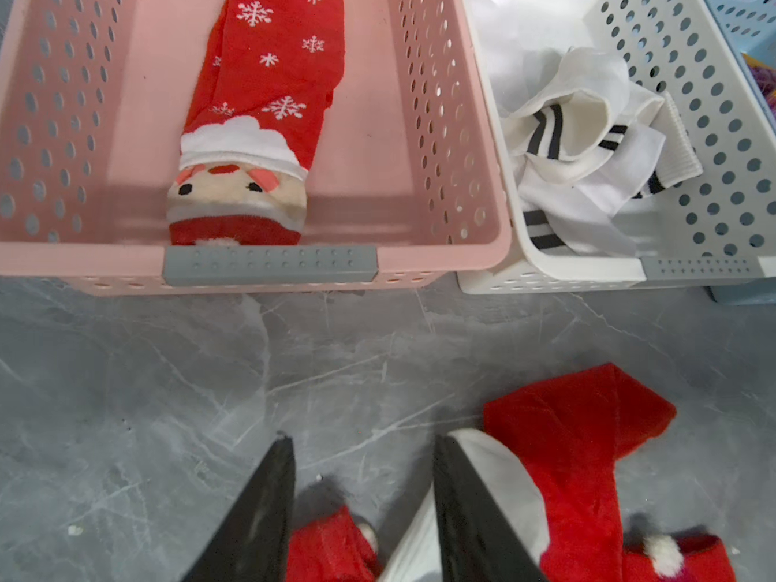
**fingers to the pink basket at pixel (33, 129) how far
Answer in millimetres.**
183 millimetres

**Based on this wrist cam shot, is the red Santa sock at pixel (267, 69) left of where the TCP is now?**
yes

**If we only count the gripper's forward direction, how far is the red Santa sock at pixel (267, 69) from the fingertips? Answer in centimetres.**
21.0 centimetres

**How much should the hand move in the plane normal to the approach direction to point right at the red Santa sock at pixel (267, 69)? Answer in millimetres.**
68 millimetres left, 66 millimetres up

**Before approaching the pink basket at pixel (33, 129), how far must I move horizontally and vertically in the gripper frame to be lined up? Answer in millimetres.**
142 millimetres left, 53 millimetres up

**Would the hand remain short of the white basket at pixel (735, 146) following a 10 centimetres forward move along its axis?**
yes

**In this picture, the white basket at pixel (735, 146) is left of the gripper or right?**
right

